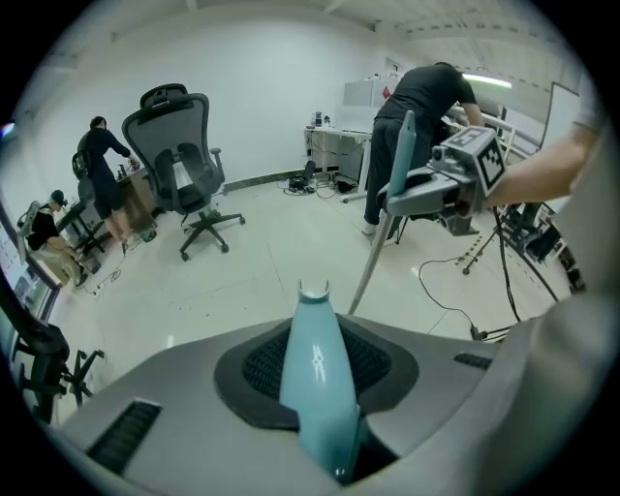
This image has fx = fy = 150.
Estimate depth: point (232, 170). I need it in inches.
72.4
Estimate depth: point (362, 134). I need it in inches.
45.4
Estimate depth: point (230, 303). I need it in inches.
30.9
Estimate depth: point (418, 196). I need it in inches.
6.0
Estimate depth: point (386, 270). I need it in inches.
38.6
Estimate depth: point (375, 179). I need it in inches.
33.6
